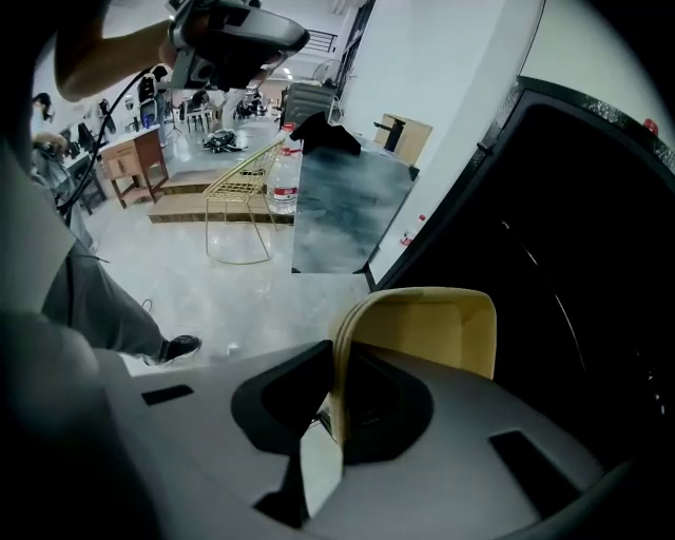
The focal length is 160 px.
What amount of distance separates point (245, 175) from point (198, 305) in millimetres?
1280

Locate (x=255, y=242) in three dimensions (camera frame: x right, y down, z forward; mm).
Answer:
(-637, -198, 1135)

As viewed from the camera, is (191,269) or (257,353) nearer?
(257,353)

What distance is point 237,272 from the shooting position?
94.6 centimetres

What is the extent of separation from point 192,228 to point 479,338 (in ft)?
5.539

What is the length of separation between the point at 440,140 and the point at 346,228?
60.3 centimetres

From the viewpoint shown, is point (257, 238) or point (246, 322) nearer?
point (246, 322)

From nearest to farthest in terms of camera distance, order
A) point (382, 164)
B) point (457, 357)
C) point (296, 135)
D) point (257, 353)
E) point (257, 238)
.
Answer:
point (457, 357)
point (296, 135)
point (382, 164)
point (257, 353)
point (257, 238)

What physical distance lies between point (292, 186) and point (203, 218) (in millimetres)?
837

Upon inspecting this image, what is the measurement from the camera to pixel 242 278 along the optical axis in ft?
3.055

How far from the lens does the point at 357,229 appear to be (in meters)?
0.847

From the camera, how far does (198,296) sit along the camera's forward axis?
0.771m

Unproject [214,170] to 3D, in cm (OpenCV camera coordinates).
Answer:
(-130.6, -102.7, 127.1)

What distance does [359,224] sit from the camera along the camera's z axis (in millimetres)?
816

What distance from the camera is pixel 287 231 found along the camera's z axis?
1285mm

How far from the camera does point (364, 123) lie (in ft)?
3.735

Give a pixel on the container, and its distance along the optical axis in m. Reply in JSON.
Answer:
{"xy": [428, 328], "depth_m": 0.145}

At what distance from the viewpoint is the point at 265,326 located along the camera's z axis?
80.9cm
